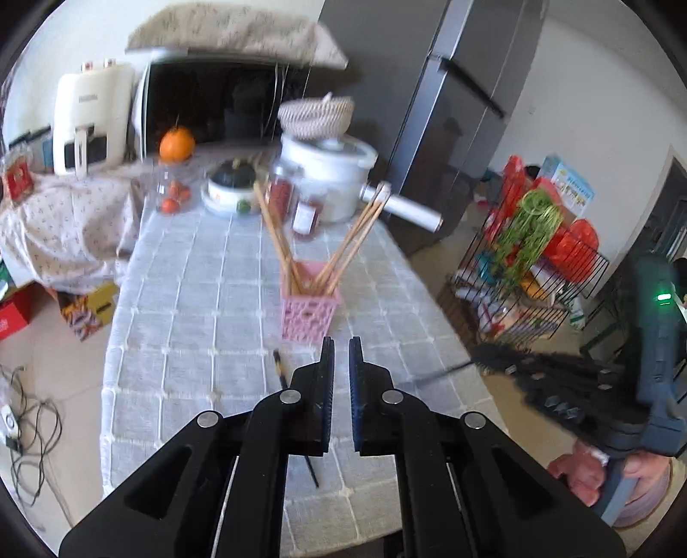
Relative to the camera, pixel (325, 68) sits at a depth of 75.5 centimetres.
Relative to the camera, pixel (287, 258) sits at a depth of 35.1 centimetres.
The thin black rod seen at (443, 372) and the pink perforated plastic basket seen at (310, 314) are 24.9 centimetres apart.
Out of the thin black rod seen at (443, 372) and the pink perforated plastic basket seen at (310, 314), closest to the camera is the pink perforated plastic basket.
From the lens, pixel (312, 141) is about 56.5 centimetres away.
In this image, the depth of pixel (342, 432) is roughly 30.4 centimetres.
